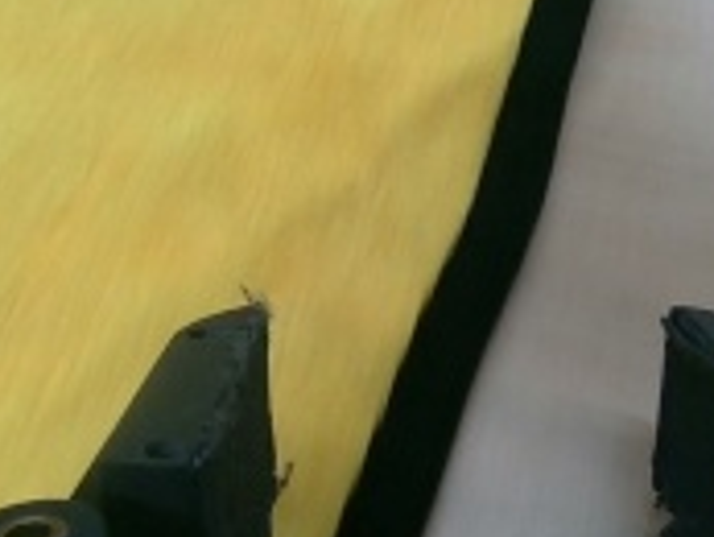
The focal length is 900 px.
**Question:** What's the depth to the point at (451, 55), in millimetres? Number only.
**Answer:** 156

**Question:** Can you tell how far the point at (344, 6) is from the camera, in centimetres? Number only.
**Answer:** 16.6

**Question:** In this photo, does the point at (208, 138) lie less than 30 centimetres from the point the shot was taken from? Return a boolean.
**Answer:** True

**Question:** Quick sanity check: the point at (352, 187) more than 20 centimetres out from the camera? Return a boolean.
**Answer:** False

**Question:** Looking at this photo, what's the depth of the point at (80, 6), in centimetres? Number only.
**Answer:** 17.6

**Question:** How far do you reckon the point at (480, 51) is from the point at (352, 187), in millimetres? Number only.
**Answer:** 35

